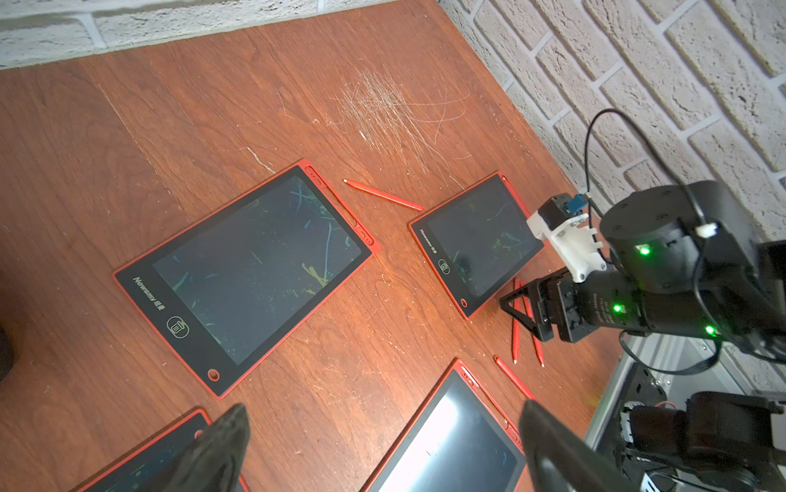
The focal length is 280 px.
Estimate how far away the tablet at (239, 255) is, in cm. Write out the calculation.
Physical size ≈ 14.1 cm
Edges: (207, 217), (299, 324)
Size in pixels = √((299 - 207)² + (324 - 217)²) = 141 px
Depth = focal length × physical size / size in pixels = 280 × 14.1 / 141 = 28.0 cm
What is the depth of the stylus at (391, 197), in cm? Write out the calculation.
Physical size ≈ 11.5 cm
Edges: (343, 180), (424, 209)
Size in pixels = √((424 - 343)² + (209 - 180)²) = 86 px
Depth = focal length × physical size / size in pixels = 280 × 11.5 / 86 = 37.4 cm
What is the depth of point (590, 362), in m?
0.42
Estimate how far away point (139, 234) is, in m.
0.26
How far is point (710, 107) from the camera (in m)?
0.40
